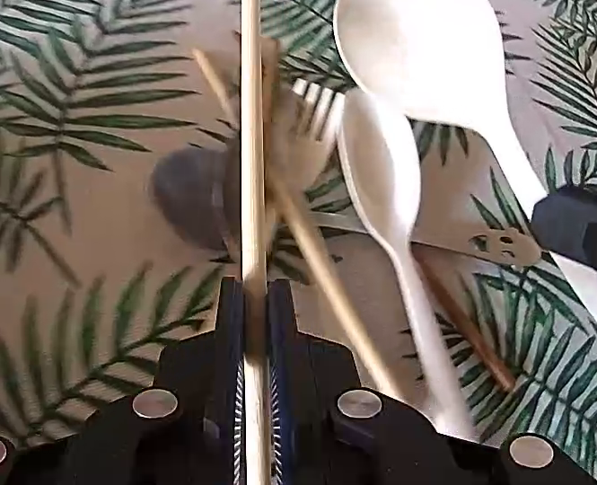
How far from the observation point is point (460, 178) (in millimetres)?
242

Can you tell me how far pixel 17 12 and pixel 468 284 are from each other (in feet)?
0.844

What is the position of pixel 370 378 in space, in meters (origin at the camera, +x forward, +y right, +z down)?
(0.190, 0.025, 0.048)

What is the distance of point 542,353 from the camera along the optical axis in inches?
8.19

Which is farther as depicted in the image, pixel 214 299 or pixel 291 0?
pixel 291 0

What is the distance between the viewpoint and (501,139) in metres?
0.165

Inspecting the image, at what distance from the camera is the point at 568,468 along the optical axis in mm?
69

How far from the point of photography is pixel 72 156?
0.212 metres

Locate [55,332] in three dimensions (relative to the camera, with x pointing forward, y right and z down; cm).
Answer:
(18.0, -8.4, 3.4)

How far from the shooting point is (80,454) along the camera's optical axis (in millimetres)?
69

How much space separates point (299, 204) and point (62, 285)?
0.094 meters

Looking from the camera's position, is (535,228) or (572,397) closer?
(535,228)

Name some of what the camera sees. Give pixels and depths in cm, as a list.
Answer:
- pale chopstick (251, 105): 13.7 cm

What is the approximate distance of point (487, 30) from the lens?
160 mm

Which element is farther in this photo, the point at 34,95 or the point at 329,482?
the point at 34,95

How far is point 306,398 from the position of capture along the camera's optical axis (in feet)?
0.290

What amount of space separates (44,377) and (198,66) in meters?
0.156

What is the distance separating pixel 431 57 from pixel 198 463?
0.146 m
